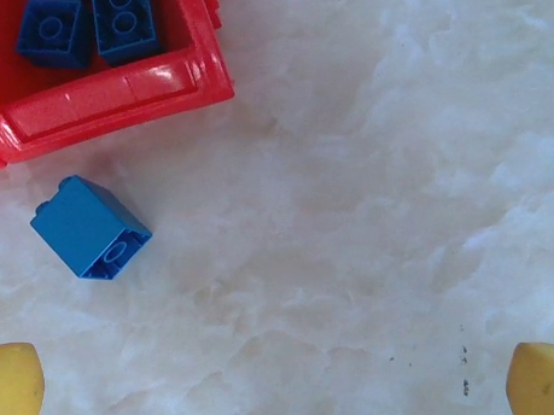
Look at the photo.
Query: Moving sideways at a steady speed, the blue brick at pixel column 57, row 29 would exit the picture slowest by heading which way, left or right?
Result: Right.
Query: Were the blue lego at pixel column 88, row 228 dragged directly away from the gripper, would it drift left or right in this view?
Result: Left.
